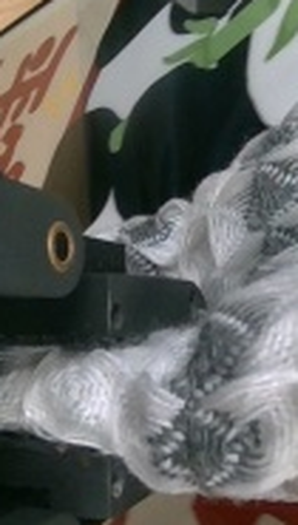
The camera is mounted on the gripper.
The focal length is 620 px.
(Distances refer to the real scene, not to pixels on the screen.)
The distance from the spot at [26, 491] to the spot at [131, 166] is 105 millimeters.
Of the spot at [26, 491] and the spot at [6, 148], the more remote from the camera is the spot at [6, 148].
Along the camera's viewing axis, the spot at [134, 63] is 193 millimeters out.
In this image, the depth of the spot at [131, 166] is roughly 166 millimeters.
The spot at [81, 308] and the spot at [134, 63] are 134 millimeters apart.
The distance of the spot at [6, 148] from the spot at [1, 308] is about 166 millimeters.
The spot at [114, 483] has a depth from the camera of 74 millimeters.
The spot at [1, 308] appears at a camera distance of 80 millimeters.
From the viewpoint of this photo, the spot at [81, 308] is 76 millimeters away.
